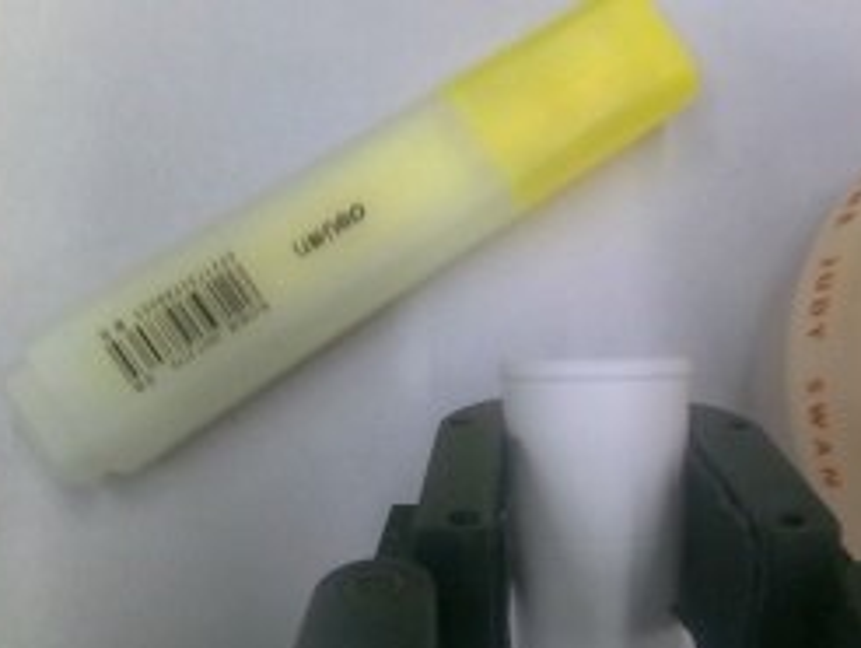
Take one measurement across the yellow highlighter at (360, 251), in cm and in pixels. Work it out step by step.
True span: about 2.3 cm
Edges: (307, 171), (392, 300)
Span in pixels = sqrt((392 - 307)^2 + (300 - 171)^2) = 154 px
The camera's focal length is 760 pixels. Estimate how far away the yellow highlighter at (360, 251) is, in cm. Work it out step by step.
Distance = focal length * true span / span in pixels = 760 * 2.3 / 154 = 11.4 cm
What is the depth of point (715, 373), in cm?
13.9
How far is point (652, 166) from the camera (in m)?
0.14
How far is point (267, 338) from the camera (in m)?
0.12
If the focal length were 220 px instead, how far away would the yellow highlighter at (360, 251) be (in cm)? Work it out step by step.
Distance = focal length * true span / span in pixels = 220 * 2.3 / 154 = 3.3 cm
